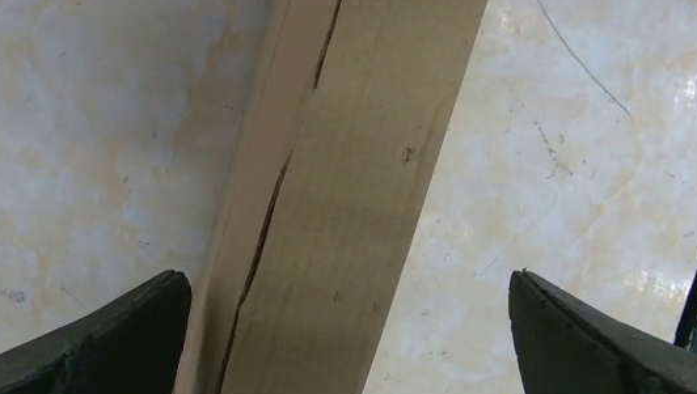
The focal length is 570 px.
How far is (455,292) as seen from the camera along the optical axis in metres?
0.264

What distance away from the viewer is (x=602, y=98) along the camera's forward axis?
10.43 inches

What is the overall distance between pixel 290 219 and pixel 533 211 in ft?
0.500

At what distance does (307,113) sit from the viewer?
0.150 m

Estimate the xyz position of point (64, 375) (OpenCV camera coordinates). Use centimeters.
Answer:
(-4.3, 2.7, 8.4)

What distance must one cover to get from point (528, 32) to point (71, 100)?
198mm

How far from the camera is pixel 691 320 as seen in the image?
28.5 centimetres

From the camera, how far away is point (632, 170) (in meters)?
0.271

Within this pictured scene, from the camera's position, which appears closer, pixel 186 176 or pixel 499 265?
pixel 186 176

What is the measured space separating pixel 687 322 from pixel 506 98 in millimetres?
151

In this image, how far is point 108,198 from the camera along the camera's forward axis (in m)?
0.236

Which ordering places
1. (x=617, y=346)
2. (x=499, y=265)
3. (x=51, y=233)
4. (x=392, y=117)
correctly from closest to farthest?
1. (x=617, y=346)
2. (x=392, y=117)
3. (x=51, y=233)
4. (x=499, y=265)

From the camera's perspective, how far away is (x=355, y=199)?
0.159m

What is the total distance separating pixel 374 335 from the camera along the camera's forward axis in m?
0.166

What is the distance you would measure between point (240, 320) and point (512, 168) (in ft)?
0.520

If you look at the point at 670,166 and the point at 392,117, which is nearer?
the point at 392,117

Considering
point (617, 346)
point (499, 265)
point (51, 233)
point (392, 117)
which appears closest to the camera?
point (617, 346)

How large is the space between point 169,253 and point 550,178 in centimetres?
17.6

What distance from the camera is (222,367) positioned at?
154mm

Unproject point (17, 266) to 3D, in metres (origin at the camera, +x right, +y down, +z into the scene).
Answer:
(-0.138, 0.029, 0.233)

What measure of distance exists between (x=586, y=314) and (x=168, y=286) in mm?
92

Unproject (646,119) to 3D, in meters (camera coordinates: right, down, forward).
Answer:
(0.142, -0.037, 0.269)

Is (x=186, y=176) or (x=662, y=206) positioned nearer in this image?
(x=186, y=176)
